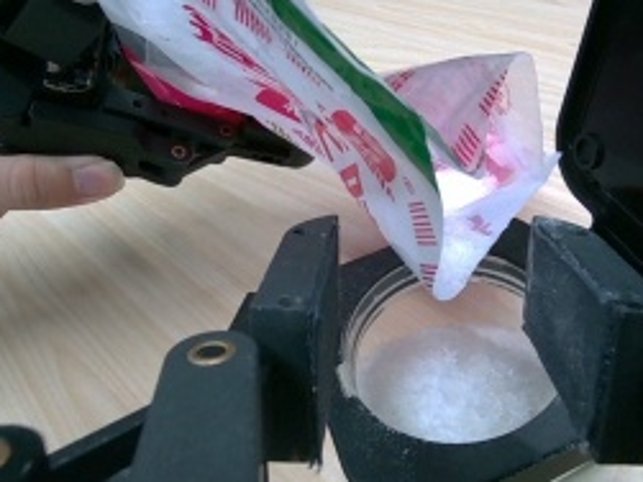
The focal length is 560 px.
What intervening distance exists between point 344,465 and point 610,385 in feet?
0.220

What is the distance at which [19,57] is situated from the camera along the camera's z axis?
196 mm

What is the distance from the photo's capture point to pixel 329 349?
8.6 cm

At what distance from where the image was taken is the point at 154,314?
285 millimetres

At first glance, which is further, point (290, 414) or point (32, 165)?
point (32, 165)

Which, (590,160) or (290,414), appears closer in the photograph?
(290,414)

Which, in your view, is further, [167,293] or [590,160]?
[167,293]

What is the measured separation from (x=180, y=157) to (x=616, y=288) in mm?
183

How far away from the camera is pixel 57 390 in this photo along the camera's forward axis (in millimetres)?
265

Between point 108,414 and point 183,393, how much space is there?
0.682 feet

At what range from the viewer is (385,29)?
44.5 cm

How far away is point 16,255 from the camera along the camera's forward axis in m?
0.344

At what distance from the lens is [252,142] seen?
0.775ft

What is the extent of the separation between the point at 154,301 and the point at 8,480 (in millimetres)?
241

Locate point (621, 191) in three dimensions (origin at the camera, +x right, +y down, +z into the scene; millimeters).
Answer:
(78, -13, 136)

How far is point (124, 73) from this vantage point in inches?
8.29

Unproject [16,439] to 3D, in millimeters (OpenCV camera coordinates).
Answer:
(-31, 20, 61)
